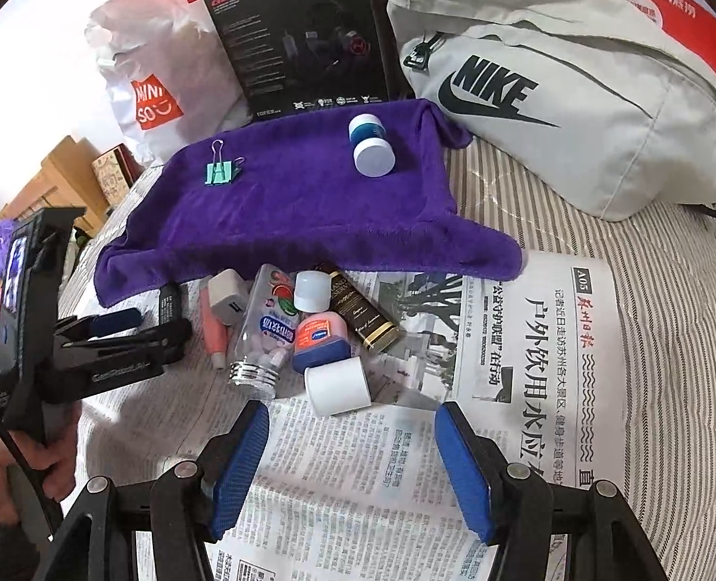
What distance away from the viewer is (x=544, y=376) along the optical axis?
0.16m

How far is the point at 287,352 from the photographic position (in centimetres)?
19.2

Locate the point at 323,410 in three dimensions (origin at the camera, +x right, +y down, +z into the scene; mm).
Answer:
(-18, 65, 164)

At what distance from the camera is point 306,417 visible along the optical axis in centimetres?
17.9

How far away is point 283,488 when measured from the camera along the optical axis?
5.71 inches

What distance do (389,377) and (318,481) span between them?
74 mm

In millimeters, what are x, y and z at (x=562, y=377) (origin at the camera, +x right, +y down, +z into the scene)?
(124, 49, 160)

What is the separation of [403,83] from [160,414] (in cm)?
46.6

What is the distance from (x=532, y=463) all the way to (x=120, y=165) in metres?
0.98

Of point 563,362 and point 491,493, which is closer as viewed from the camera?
point 491,493

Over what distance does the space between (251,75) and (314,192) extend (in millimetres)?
255

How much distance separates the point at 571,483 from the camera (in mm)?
122

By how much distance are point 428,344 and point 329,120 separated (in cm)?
28.0

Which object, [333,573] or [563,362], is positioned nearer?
[333,573]

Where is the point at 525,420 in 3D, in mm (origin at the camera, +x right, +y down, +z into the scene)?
(96, 71, 152)

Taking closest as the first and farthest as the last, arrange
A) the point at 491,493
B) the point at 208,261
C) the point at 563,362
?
1. the point at 491,493
2. the point at 563,362
3. the point at 208,261

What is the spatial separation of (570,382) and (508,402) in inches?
1.70

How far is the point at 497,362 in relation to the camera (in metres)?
0.18

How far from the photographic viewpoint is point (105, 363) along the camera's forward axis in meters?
0.14

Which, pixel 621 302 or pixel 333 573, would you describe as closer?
pixel 333 573

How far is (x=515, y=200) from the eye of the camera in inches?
9.89

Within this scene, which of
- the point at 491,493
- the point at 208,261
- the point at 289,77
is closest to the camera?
the point at 491,493

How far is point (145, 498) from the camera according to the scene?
57 millimetres
